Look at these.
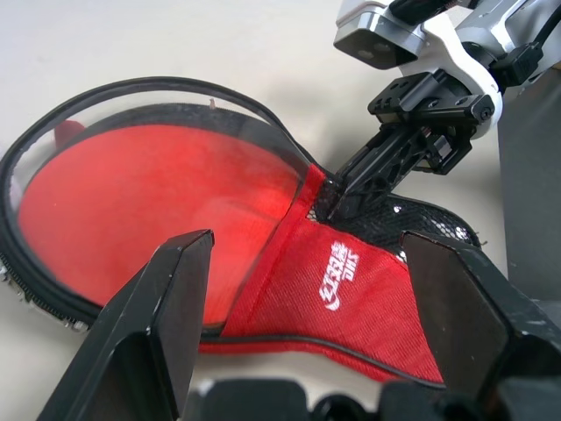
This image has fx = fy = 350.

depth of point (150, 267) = 73 mm
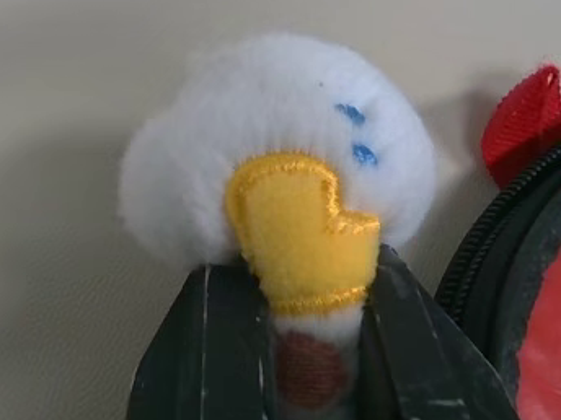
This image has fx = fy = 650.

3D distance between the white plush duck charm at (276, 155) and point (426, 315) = 25 mm
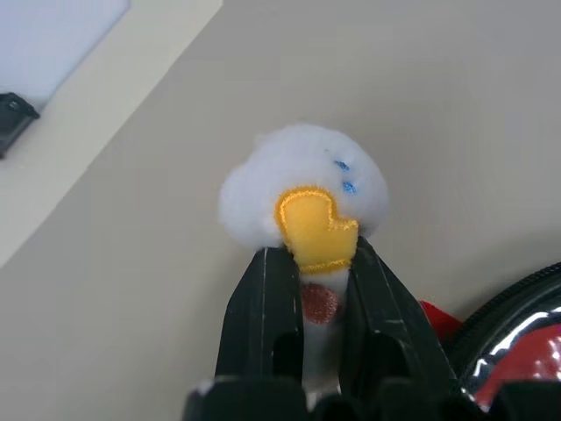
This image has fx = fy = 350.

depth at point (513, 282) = 133 mm
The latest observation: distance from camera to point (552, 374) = 117 mm
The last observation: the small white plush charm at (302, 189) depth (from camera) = 79 mm
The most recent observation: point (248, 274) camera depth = 75 mm
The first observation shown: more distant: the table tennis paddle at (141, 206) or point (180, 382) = the table tennis paddle at (141, 206)
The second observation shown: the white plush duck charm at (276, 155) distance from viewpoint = 75 mm
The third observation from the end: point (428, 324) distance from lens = 86 mm
